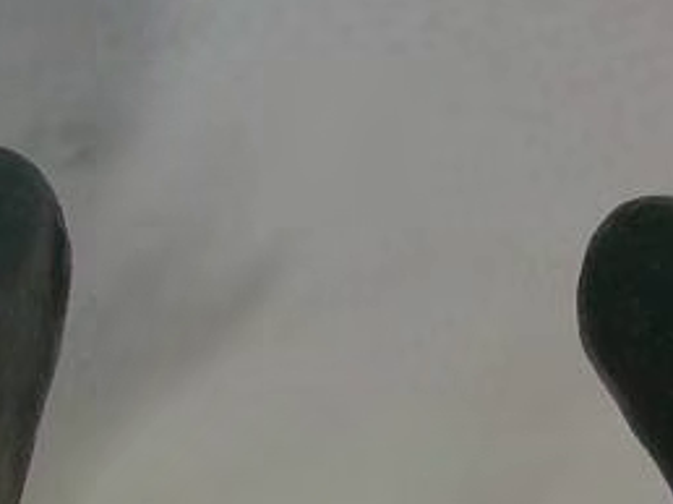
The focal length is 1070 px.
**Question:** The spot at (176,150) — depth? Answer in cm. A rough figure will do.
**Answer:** ~26 cm.

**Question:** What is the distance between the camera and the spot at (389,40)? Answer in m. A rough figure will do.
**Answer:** ~0.26 m.

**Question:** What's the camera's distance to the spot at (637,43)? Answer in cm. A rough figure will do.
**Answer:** ~29 cm.

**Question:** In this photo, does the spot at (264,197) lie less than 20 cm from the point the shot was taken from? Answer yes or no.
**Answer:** No.

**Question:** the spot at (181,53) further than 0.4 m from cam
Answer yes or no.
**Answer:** No.

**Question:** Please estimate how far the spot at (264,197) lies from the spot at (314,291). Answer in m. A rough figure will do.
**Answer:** ~0.05 m.

